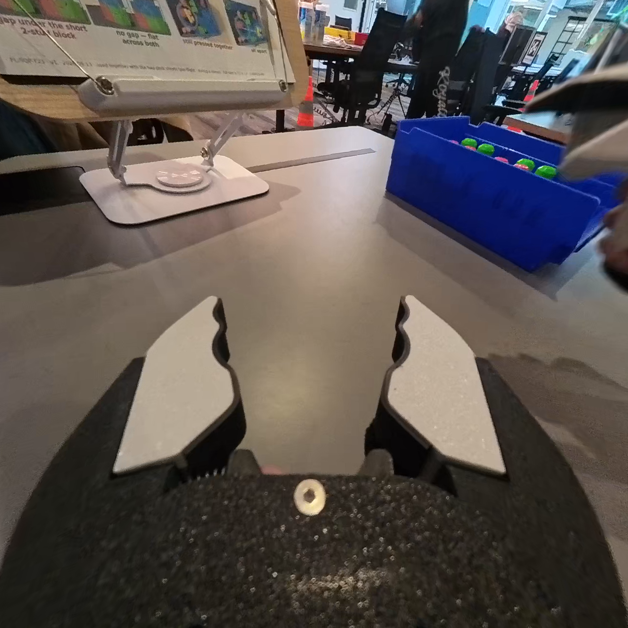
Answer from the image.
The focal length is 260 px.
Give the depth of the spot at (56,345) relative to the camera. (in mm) 200
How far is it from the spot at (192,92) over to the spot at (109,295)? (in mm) 204
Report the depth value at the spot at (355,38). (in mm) 2551
